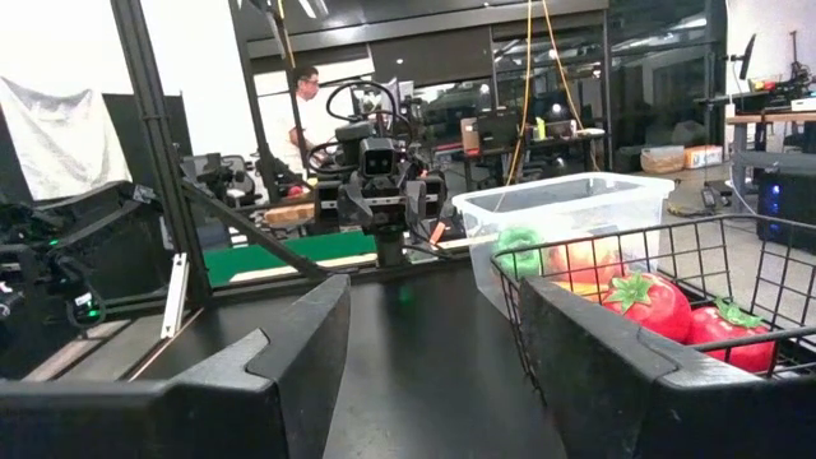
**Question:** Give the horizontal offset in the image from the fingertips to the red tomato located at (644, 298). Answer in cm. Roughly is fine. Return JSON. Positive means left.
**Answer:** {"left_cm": -19}

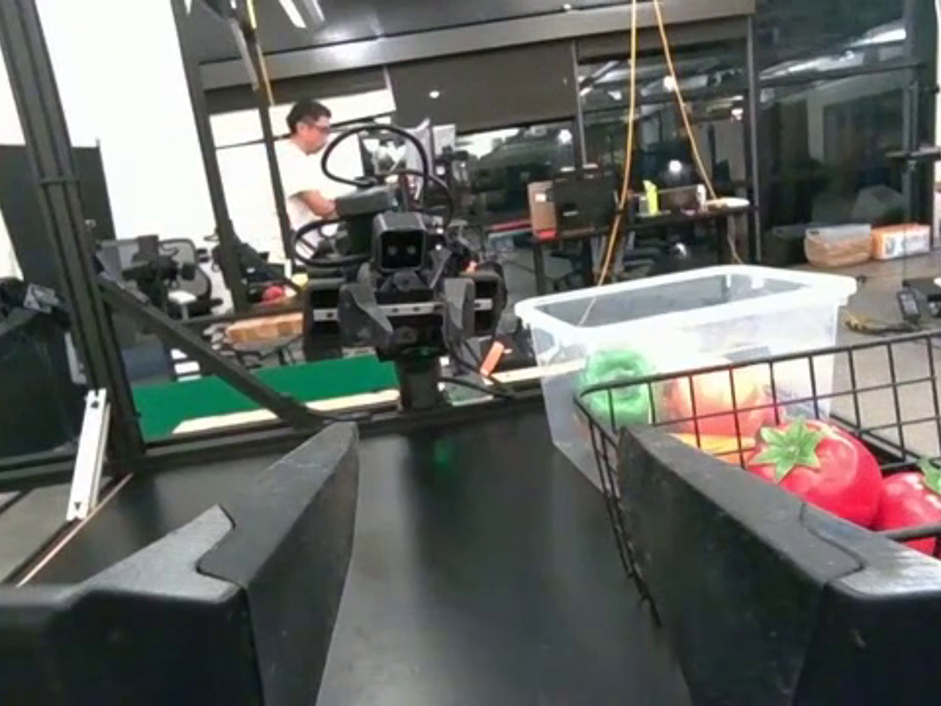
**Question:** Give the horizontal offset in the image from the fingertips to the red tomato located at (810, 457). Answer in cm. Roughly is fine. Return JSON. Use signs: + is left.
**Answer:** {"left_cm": -19}

